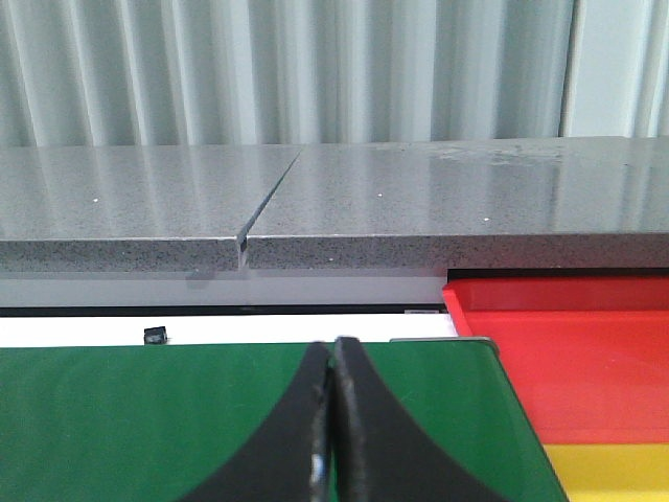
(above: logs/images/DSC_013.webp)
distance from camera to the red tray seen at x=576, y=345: 19.5 inches.
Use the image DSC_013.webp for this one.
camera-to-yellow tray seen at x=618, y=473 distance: 13.0 inches.
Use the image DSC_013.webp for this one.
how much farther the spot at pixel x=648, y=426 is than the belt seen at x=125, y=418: 3.0 inches.
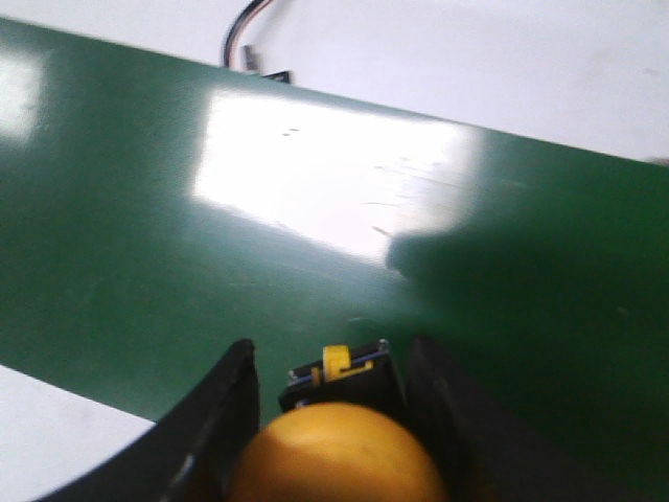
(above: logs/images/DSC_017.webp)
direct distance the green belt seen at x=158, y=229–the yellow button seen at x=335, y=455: 6.1 inches.
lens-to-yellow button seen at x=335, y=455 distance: 3.3 inches.
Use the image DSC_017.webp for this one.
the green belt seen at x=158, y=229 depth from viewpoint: 8.5 inches.
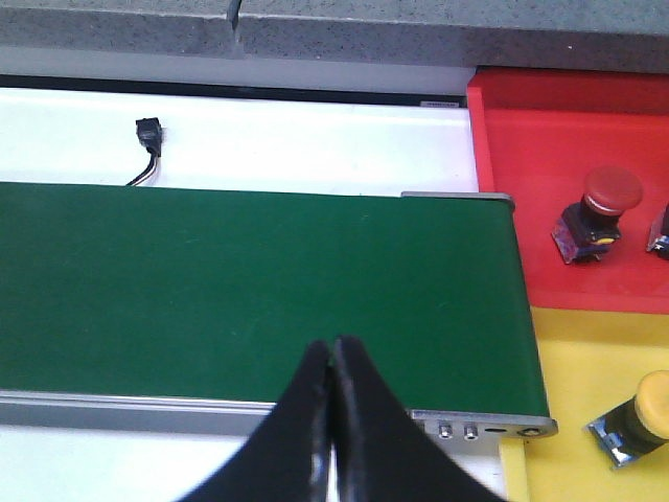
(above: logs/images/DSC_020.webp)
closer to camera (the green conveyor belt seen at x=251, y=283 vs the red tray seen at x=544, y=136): The green conveyor belt.
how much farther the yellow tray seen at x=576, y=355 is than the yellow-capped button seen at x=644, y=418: 3.5 inches.
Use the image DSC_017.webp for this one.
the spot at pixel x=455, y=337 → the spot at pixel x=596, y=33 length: 6.5 inches.
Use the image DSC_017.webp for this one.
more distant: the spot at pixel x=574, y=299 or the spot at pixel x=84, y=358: The spot at pixel x=84, y=358.
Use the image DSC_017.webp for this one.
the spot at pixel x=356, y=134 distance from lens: 7.8 inches.
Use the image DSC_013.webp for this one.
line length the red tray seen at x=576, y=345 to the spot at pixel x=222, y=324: 14.1 inches.
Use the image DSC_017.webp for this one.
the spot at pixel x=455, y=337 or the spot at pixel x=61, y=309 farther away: The spot at pixel x=61, y=309.
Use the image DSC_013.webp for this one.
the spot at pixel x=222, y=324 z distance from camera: 22.0 inches.
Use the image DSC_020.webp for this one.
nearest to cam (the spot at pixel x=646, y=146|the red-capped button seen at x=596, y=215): The red-capped button seen at x=596, y=215.
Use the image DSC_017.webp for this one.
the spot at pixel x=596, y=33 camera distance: 9.7 inches.
